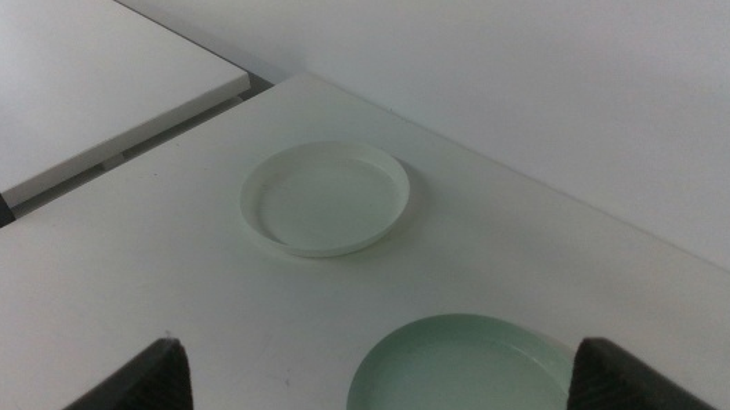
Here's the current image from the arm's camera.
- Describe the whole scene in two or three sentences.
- Two shallow round dishes sit on a plain white table beside a pale wall, one whitish and farther back, the other green and partly cut off by the bottom edge of the view. Two dark gripper fingers reach in from the bottom, one on each side of the picture. Another white surface is visible at the upper left, separated from the table by a gap.
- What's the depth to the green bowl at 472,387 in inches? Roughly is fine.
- 20 inches.
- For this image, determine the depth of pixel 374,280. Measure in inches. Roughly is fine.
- Estimated at 23 inches.
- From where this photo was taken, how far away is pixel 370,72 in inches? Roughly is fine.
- That's 32 inches.
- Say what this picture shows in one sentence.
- A gripper's view of a white table holding a whitish shallow round dish and a green one, next to a plain wall.
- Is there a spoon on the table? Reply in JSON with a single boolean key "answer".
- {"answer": false}
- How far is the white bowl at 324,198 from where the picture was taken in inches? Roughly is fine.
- About 27 inches from the camera.
